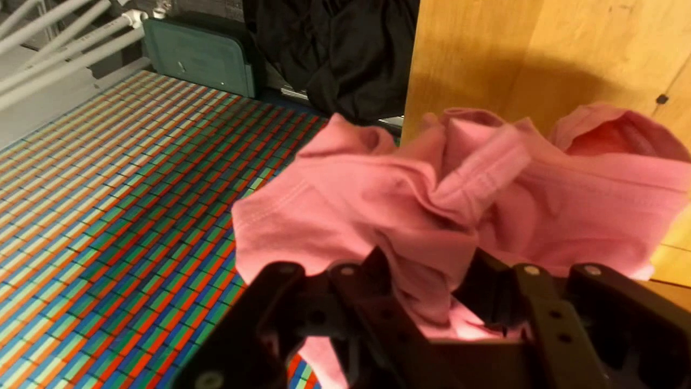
So how far away from us is the point at (142, 32) in this picture in inches? Answer in a sentence.
The point at (142, 32) sits about 55.2in away.
What distance separates the point at (97, 239) from the camera in inches? Tell me briefly.
About 34.6in from the camera.
Depth check: which is nearer the camera, the point at (415, 249) or the point at (18, 53)? Answer in a sentence.
The closer one is the point at (415, 249).
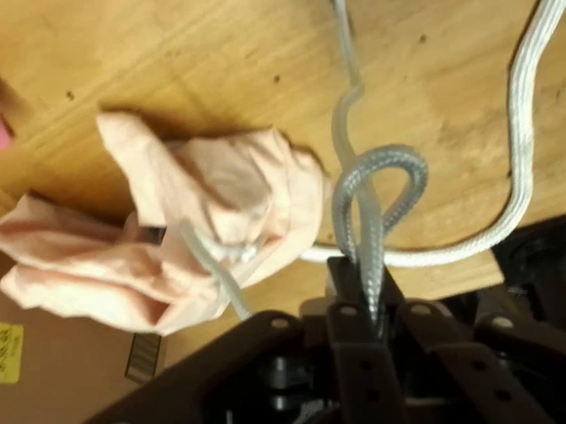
So how far away from us is the point at (368, 329) in this picture in inches? Answer in a sentence.
The point at (368, 329) sits about 4.8in away.
What distance separates the point at (288, 274) from the camera in inches? Tell me briefly.
About 19.7in from the camera.
Depth check: which is nearer the camera, the point at (412, 112) or the point at (96, 22)? Answer in a sentence.
The closer one is the point at (96, 22).
